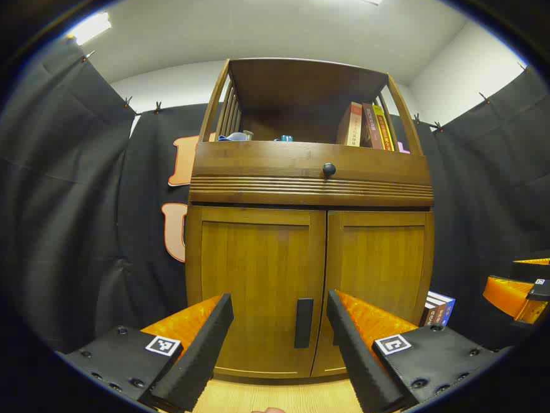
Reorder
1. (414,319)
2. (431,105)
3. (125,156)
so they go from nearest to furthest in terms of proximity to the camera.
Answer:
(414,319) < (125,156) < (431,105)

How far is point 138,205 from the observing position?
856 millimetres

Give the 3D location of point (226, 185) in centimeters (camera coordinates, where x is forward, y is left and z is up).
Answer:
(40.2, 10.0, 4.8)

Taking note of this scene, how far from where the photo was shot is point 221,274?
373 mm

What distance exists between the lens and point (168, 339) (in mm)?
70

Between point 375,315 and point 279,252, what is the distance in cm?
29.1

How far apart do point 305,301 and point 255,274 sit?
0.114m

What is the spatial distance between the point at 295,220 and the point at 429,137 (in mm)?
1321

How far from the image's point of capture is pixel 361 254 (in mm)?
388

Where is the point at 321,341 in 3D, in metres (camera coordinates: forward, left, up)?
(0.350, -0.103, -0.348)

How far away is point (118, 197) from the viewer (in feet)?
2.605

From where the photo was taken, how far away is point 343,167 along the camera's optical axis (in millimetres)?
418

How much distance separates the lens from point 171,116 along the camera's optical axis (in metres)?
1.011

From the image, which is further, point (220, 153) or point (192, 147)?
point (192, 147)

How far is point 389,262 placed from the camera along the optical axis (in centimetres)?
38.9

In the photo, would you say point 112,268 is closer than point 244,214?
No

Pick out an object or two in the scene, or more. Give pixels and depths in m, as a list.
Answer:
- round black knob (329, 169): 0.397 m
- black vertical handle (304, 322): 0.330 m
- brown wooden shoe cabinet (310, 188): 0.405 m

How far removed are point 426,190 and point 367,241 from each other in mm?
224
